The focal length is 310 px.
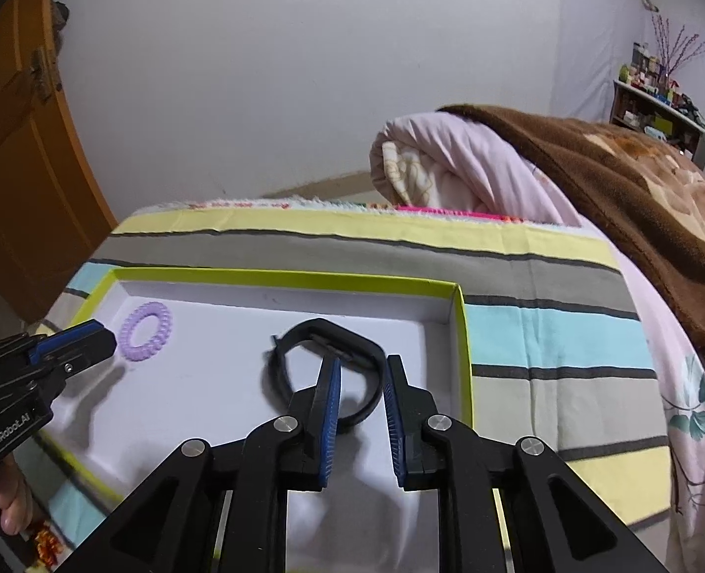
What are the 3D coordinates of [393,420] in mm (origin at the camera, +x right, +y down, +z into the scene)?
(12, 40, 85)

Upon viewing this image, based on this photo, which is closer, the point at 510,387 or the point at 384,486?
the point at 384,486

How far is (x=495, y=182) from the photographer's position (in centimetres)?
35.8

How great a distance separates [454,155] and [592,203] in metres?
0.22

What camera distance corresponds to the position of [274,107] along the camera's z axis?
96.6cm

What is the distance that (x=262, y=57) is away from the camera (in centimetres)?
81.1

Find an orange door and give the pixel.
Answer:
(21, 154)

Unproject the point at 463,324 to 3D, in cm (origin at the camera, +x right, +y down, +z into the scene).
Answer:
(5.5, 1.8, 14.2)

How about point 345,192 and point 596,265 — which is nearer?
point 596,265

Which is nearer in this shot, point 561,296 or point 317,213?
point 561,296

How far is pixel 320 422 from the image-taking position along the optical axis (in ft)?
0.26

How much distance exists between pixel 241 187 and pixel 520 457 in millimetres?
1291

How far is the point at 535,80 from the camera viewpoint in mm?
1052

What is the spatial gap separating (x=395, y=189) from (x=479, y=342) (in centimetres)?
39.3

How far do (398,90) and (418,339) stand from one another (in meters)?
1.18

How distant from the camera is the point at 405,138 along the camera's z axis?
1.617ft

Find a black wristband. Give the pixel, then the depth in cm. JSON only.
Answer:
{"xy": [322, 327], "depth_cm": 16.5}

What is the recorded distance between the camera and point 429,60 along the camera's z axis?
37.14 inches

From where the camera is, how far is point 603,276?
19.1cm
